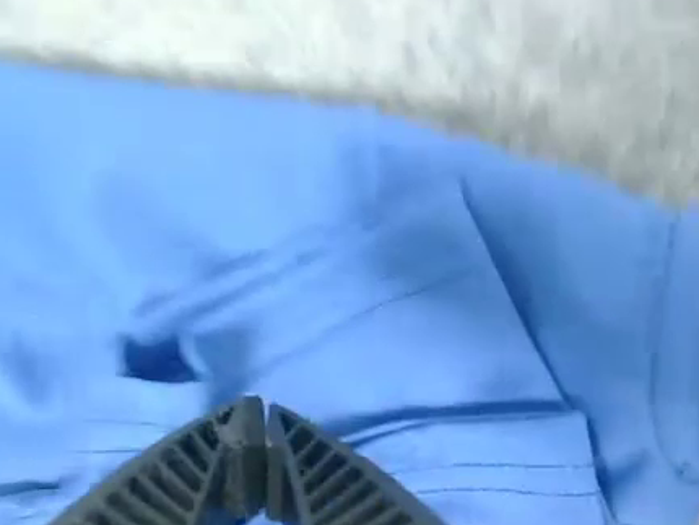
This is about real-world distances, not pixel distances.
- Euclidean pixel 486,145–pixel 607,348: 5.3cm
- distance camera to pixel 607,348: 16.5cm
- pixel 639,220 z-depth: 16.8cm
- pixel 486,145 z distance from camera: 17.1cm
- pixel 485,233–pixel 65,221 distance: 10.0cm
- depth reading for pixel 65,221: 17.5cm
- depth reading for pixel 621,321: 16.5cm
- camera depth of pixel 629,407: 16.6cm
